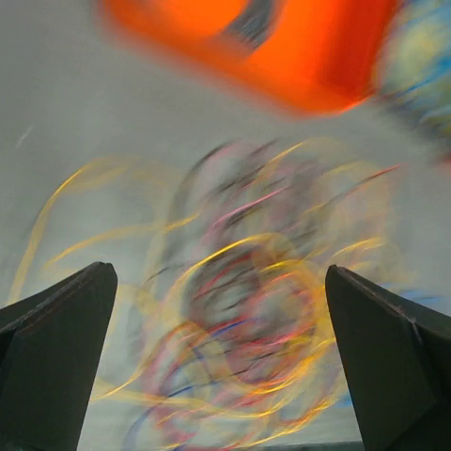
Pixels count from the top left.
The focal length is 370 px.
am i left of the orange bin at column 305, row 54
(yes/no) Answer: Yes.
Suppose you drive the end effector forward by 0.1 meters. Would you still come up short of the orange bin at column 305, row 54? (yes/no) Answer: Yes.
